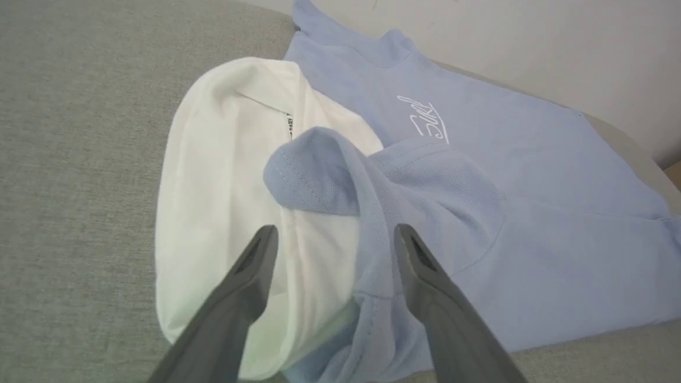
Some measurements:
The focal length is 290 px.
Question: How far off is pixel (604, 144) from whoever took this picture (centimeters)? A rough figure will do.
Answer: Estimated at 36 cm.

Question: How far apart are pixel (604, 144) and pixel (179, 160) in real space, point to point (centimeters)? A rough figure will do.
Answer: ~48 cm

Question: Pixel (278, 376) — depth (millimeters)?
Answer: Maybe 128 mm.

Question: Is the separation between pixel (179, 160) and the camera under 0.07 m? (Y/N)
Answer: N.

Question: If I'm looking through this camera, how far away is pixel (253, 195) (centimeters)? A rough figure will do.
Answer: Roughly 15 cm from the viewpoint.

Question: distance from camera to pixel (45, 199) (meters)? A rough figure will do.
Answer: Estimated at 0.13 m.

